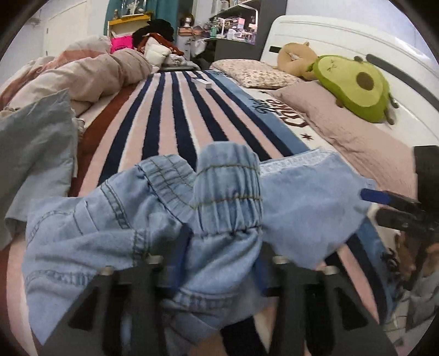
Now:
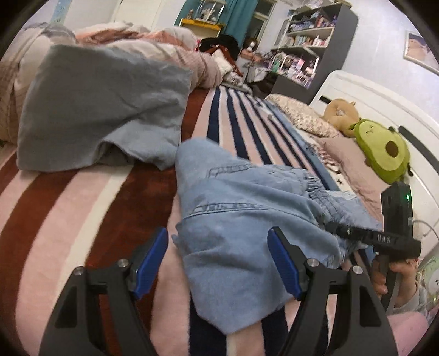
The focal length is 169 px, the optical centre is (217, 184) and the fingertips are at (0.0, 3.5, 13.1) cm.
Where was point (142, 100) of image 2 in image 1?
[26, 154]
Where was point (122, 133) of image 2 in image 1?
[16, 201]
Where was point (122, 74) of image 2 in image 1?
[2, 142]
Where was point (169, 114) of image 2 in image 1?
[58, 150]
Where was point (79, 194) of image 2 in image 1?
[13, 268]
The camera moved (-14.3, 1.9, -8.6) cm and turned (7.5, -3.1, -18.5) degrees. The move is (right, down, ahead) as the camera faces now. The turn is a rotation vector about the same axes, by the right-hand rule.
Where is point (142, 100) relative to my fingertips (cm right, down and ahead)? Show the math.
Match in image 1: (26, 154)
Lens distortion: too large to triangulate
Depth by eye ≈ 23.8 cm
Right of the camera ≈ -12.7 cm
Down from the camera ≈ -14.2 cm
Offset = (right, down, depth) - fingertips = (-12.7, -14.2, 23.8) - (0.0, 3.5, 13.1) = (-12.7, -17.7, 10.7) cm
Between the fingers? no
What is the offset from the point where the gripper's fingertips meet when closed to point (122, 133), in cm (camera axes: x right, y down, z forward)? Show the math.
Match in image 1: (16, 201)
Lens distortion: too large to triangulate
Depth by eye ≈ 20.3 cm
Right of the camera ≈ -13.4 cm
Down from the camera ≈ -7.2 cm
Offset = (right, down, depth) - fingertips = (-13.4, -7.2, 20.3) - (0.0, 3.5, 13.1) = (-13.4, -10.7, 7.2) cm
Between the fingers? no
